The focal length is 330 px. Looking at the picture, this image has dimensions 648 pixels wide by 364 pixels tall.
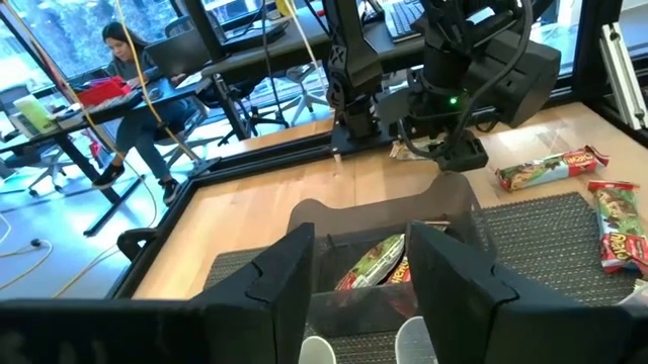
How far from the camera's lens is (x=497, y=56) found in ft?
1.035

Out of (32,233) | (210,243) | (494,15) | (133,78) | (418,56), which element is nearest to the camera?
(494,15)

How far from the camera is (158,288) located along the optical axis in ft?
1.562

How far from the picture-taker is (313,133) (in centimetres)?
69.6

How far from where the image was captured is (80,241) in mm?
2447

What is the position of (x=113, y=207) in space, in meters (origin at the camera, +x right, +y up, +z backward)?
(-1.751, -0.186, -2.669)

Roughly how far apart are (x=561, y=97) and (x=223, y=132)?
9.269 ft

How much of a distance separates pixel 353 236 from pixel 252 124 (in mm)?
2376

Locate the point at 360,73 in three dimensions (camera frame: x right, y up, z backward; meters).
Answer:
(0.053, 0.176, -0.513)

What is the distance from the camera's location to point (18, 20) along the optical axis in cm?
295.4

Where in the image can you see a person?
(128, 61)

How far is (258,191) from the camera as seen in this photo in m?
0.609

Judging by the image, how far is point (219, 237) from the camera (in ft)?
1.745

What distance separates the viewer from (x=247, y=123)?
250.7 cm

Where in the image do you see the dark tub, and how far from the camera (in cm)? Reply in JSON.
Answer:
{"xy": [385, 228], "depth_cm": 41.4}

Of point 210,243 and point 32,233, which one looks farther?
point 32,233

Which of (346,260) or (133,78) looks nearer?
(346,260)

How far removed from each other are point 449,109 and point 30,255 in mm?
3273

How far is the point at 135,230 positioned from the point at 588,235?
0.643 meters
